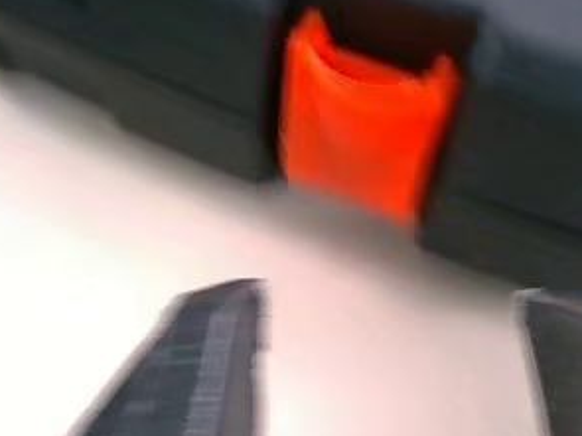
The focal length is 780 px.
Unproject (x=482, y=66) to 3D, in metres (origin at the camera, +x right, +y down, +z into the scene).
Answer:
(0.030, -0.024, 0.124)

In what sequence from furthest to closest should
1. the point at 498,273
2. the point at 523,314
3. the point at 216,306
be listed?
the point at 498,273 → the point at 523,314 → the point at 216,306

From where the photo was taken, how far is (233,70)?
0.146 metres

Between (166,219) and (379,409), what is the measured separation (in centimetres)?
6.5

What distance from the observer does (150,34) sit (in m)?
0.150

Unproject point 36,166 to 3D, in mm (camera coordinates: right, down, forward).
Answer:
(-59, -12, 187)

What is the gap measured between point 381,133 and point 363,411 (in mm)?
53

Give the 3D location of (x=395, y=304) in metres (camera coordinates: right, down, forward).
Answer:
(0.022, 0.018, 0.164)

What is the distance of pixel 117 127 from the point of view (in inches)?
7.75

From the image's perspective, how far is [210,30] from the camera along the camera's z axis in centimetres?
14.4

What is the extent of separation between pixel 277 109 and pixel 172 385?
0.086 meters

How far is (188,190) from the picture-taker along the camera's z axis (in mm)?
184

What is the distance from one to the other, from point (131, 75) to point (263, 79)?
3.0 centimetres

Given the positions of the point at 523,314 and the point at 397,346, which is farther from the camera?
the point at 397,346

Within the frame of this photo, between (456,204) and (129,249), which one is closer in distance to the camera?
(456,204)

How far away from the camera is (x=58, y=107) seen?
20.0cm

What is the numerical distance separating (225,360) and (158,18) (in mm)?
88

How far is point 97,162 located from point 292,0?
0.237 feet

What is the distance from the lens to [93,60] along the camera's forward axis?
162 mm

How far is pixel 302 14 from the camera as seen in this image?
5.50 inches

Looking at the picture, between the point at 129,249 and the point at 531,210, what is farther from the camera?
the point at 129,249

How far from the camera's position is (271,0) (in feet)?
0.447

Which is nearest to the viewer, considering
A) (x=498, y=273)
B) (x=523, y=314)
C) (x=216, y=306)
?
(x=216, y=306)
